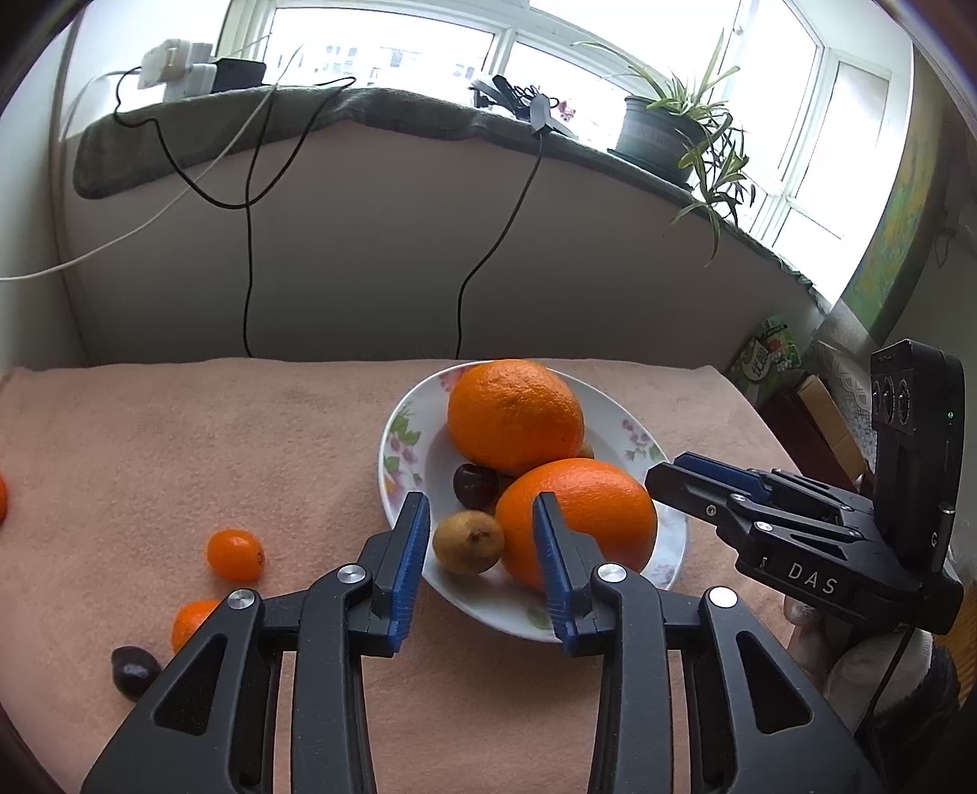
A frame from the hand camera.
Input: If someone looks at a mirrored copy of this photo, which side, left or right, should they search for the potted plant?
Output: left
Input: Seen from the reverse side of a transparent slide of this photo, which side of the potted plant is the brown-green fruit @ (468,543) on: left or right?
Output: right
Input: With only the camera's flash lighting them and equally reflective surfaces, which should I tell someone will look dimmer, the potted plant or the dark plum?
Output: the potted plant
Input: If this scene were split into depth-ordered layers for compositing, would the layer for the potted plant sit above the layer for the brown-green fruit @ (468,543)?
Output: no
